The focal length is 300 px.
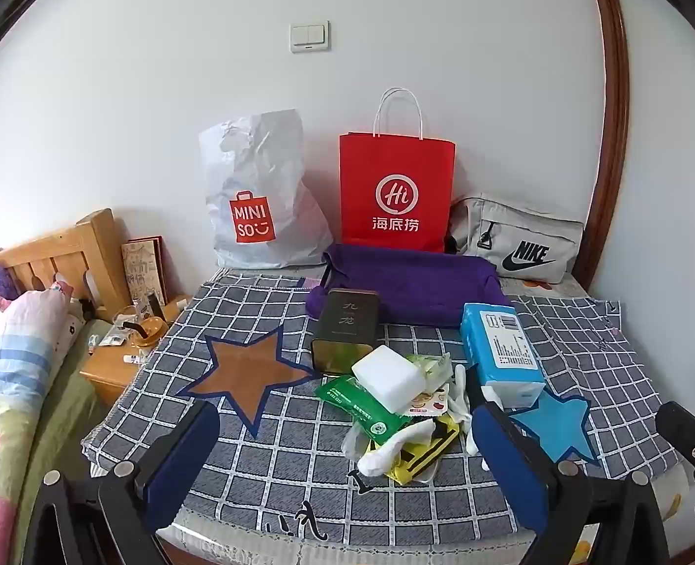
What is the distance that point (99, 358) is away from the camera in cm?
60.4

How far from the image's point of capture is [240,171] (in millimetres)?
498

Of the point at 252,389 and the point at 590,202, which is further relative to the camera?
the point at 590,202

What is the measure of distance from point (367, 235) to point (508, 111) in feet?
1.578

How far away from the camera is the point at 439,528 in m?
0.208

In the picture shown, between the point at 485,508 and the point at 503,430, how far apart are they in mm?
250

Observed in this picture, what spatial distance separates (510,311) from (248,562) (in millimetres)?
478

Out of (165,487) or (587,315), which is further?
(587,315)

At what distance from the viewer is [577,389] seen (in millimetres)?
331

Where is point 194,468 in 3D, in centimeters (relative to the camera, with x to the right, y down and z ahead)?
(-5.0, 5.8, 7.4)

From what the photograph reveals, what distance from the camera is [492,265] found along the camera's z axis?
58.9cm

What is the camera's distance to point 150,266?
78.7 cm

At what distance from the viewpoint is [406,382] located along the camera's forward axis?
29.3 centimetres

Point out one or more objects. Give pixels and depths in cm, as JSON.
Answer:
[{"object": "red paper bag", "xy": [397, 193], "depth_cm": 59.1}, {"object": "white foam block", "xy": [388, 377], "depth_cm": 30.3}, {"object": "white plastic Miniso bag", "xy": [258, 197], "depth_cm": 52.1}, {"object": "green wipes packet", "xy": [366, 411], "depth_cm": 31.1}, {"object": "dark rectangular tin", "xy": [347, 327], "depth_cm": 38.3}]

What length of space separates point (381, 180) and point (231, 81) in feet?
1.476

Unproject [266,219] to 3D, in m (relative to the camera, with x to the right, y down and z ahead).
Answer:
(-0.151, -0.120, 0.544)

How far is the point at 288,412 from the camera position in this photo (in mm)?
335

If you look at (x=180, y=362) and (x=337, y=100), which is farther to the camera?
(x=337, y=100)
